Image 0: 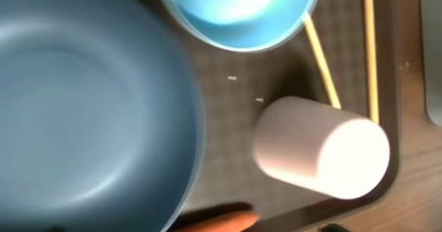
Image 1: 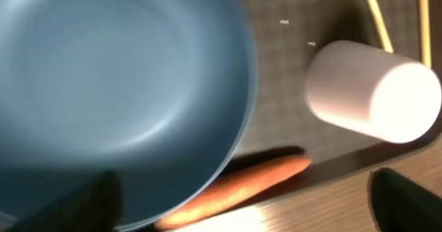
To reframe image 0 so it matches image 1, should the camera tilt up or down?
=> Down
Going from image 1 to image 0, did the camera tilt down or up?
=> Up
